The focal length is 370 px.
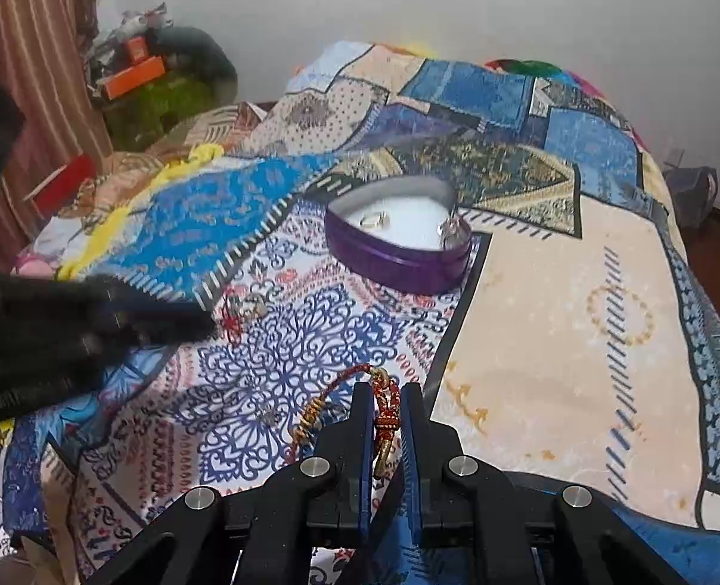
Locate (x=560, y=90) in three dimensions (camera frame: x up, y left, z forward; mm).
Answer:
(434, -417, 610)

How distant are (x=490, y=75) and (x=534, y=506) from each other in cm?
85.3

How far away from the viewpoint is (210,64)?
1.409 metres

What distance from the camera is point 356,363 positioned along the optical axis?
190 mm

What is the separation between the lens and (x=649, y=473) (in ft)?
0.397

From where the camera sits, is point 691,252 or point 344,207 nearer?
point 344,207

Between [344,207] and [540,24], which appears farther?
[540,24]

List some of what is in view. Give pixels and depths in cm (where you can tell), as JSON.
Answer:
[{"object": "red-and-gold bracelet", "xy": [386, 411]}, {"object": "patchwork bedspread", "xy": [565, 292], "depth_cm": 22.2}, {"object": "ring", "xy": [375, 219]}]

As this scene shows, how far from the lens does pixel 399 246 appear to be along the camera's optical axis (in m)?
0.214

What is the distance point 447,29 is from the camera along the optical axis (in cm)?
116.1

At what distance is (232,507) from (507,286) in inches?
8.41

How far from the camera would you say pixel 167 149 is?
103.7cm

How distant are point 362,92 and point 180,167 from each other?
0.377 metres

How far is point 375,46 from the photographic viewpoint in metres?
0.753

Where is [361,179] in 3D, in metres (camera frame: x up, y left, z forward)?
(0.105, -0.001, 0.331)

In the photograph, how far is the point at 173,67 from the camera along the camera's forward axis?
4.197ft

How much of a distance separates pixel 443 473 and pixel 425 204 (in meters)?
0.230

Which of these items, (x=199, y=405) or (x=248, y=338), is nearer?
(x=199, y=405)
